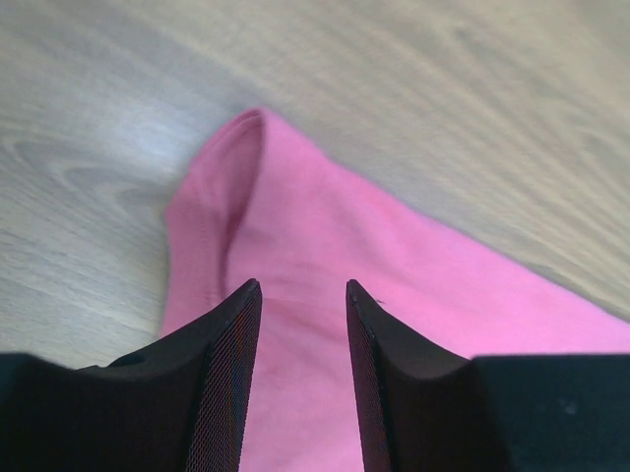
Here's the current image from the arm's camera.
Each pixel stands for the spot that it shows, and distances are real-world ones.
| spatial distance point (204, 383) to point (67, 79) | 0.165 metres |
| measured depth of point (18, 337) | 0.179 metres |
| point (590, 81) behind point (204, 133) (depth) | 0.062 metres |
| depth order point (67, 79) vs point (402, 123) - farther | Point (402, 123) |
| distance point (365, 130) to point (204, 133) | 0.086 metres |
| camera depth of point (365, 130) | 0.213 metres |
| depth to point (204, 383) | 0.074 metres |
